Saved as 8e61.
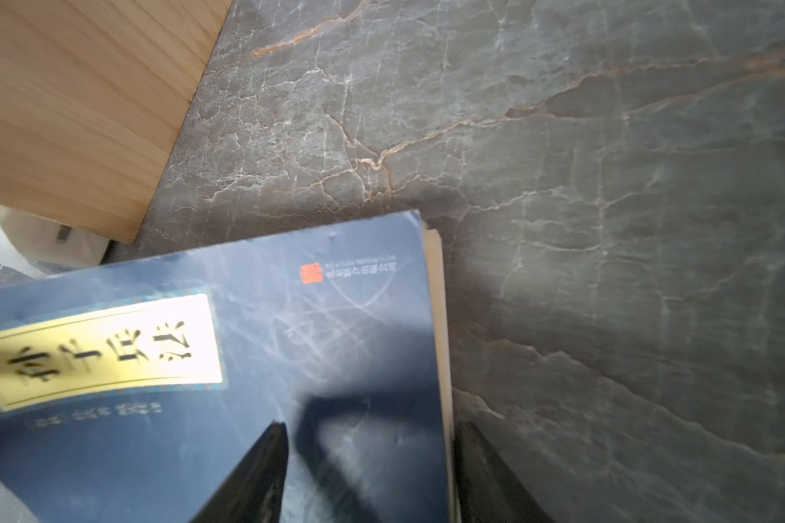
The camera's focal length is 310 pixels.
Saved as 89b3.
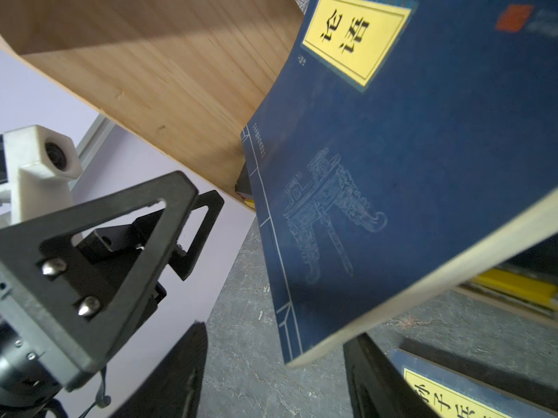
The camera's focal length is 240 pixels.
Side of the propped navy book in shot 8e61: left.
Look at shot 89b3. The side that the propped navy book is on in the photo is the right.
